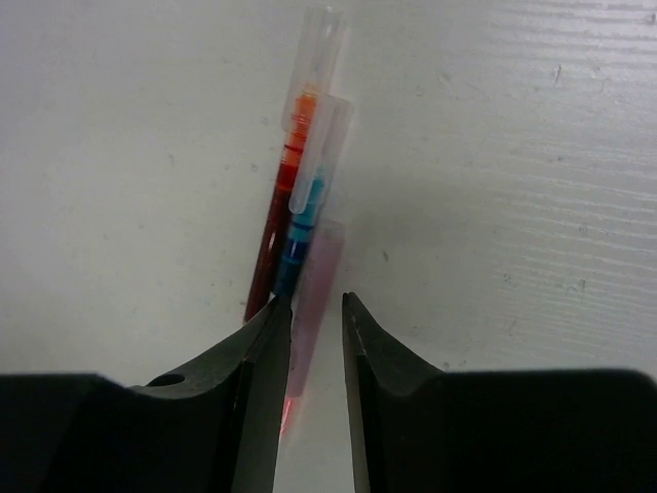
Which has the larger distance to the camera, the spot at pixel column 443, row 26 or the pink pen at column 316, row 269?
the pink pen at column 316, row 269
What's the camera depth reading for the spot at pixel column 222, row 226 (centimeters)? A rough figure will do.
18cm
What's the distance to the spot at pixel column 54, row 200 from the camera position (centimeters)? A rough figure will do.
22cm
Could you estimate how much farther the spot at pixel column 78, row 149 is from the camera than the spot at pixel column 366, row 409 (centimeters)? A rough figure will do.
14cm
Which is more close to camera, the spot at pixel column 301, row 174 or the spot at pixel column 353, row 321?
the spot at pixel column 353, row 321
Compute the norm of the vector from the spot at pixel column 54, row 200 to the pink pen at column 316, row 269. Answer in centimeters. A rough figure will do.
15cm
